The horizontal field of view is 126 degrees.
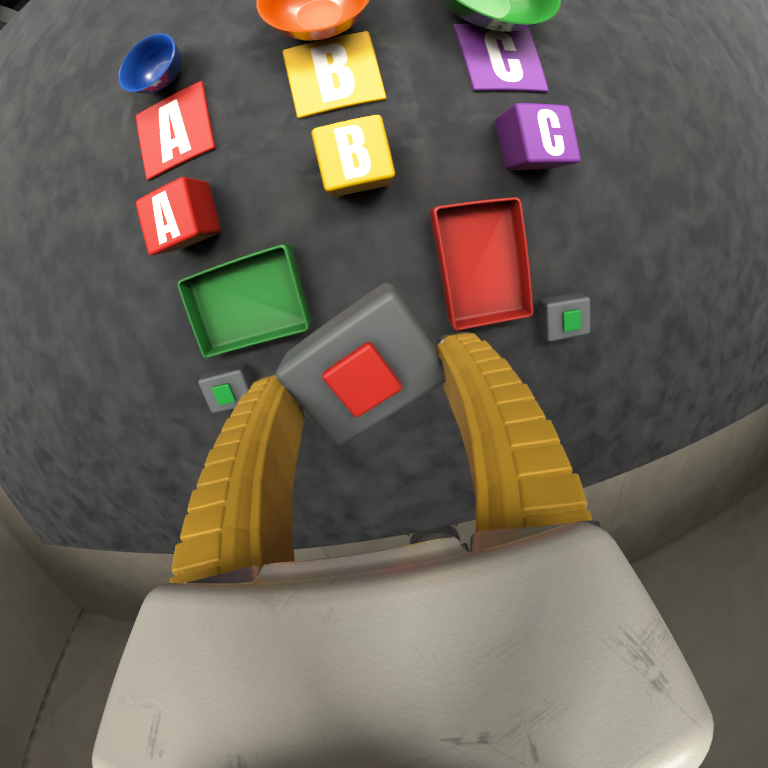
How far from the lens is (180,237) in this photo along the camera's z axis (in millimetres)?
288

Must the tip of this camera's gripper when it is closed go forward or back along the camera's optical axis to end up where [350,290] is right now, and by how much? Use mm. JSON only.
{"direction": "forward", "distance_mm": 222}

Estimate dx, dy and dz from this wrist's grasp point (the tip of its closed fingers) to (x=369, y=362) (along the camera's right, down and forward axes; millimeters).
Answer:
(2, -8, -25)

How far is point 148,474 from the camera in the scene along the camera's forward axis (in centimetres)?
49.8

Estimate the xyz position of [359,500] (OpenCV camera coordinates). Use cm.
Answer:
(-3.9, 18.4, 52.9)

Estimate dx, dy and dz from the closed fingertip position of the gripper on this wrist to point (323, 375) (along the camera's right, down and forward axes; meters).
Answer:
(-0.018, -0.003, -0.023)

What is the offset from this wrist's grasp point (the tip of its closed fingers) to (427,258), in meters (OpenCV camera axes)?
(0.057, -0.143, 0.209)

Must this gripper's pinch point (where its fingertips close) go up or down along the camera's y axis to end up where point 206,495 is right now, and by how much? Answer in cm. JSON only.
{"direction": "down", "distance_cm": 3.2}

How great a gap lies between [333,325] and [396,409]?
0.048 m

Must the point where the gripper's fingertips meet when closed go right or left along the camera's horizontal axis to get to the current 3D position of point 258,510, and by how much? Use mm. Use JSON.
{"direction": "left", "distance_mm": 25}

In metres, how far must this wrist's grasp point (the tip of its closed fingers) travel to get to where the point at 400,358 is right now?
0.026

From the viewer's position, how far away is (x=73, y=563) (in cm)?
197.0

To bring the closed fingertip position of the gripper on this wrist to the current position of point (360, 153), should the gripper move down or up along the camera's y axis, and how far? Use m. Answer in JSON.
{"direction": "up", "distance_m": 0.209}

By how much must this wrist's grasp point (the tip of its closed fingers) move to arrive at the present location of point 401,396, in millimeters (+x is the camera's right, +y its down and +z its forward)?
(16, 6, -10)

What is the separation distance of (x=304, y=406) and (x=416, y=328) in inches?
2.43

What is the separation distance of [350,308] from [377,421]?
54mm

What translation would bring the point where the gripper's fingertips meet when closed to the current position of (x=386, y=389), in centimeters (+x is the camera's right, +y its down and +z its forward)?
(0.9, 0.3, -1.9)

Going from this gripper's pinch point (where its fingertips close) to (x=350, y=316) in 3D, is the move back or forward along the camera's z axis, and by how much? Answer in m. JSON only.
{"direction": "back", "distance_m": 0.024}

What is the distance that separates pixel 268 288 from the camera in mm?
379

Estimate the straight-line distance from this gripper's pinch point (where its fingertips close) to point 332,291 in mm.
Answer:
250
